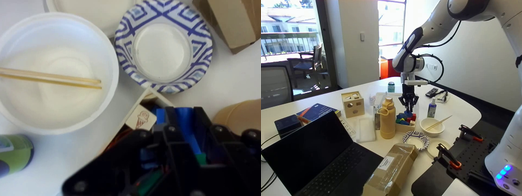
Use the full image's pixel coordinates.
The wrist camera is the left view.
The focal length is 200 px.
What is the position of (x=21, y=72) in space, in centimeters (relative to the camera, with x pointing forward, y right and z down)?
(25.8, -13.4, -3.2)

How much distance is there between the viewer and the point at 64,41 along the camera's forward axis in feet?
0.98

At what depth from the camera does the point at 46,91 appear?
11.95 inches

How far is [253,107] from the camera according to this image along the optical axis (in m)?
0.24

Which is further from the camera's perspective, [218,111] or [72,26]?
[218,111]

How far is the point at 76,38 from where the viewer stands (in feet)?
0.96

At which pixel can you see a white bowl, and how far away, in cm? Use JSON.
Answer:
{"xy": [53, 114], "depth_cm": 29.1}

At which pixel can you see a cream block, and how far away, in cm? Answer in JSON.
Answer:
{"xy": [141, 117], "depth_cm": 24.9}

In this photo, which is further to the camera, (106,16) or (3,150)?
(106,16)

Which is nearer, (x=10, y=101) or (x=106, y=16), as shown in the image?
(x=10, y=101)

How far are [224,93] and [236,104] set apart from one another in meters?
0.05

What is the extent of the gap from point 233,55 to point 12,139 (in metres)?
0.36

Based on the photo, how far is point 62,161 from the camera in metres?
0.30

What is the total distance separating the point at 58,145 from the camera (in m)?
0.31

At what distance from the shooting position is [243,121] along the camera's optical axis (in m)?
0.25

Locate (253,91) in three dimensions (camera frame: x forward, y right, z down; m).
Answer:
(0.341, 0.221, -0.011)

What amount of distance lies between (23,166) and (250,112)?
0.30 metres

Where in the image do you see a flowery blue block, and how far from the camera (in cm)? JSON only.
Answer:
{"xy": [184, 119], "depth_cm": 16.1}

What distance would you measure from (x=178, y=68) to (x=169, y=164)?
0.863ft

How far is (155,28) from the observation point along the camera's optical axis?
334 mm
